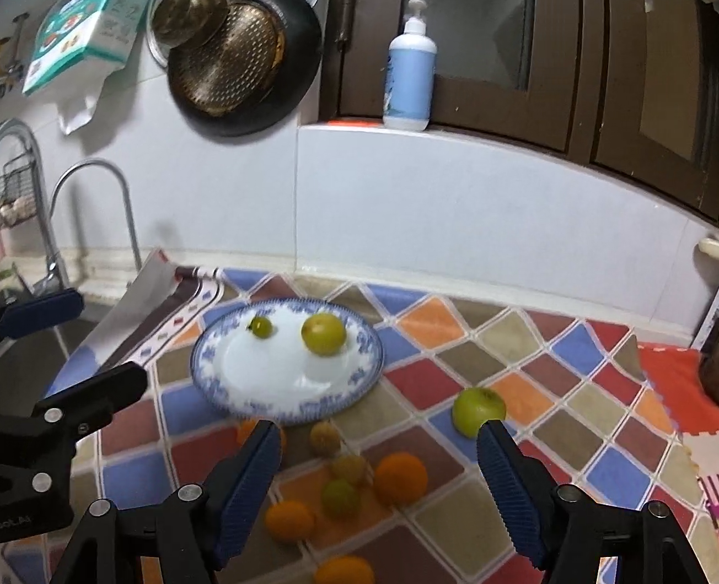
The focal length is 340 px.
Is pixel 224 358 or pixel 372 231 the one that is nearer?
pixel 224 358

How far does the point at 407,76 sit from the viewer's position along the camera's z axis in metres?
0.35

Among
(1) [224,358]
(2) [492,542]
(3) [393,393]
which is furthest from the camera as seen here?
(1) [224,358]

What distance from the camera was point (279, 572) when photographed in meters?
0.17

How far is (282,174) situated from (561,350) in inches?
17.54

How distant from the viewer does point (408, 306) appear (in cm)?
44.2

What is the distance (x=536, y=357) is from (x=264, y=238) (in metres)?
0.41

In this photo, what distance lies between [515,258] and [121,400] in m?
0.45

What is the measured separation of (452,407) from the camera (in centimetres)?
29.0

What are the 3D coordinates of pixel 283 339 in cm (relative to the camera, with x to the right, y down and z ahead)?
(-9.2, 5.6, 40.1)

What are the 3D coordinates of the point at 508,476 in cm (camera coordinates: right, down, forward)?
(4.0, 4.9, 7.6)

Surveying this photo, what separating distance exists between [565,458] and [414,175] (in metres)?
0.36

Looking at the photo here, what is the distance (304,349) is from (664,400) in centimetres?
50.0

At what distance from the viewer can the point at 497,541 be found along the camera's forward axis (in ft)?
0.61

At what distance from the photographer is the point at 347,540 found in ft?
0.63

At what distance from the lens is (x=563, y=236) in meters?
0.40

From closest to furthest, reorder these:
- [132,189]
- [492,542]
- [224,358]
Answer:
[492,542] → [224,358] → [132,189]

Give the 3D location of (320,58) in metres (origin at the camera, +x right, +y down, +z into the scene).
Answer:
(-0.053, -0.293, 0.350)

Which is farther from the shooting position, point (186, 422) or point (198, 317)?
point (198, 317)

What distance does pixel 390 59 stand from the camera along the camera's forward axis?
1.152ft

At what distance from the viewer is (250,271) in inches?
18.72

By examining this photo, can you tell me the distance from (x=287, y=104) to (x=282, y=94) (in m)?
0.02

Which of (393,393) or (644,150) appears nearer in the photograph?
(393,393)
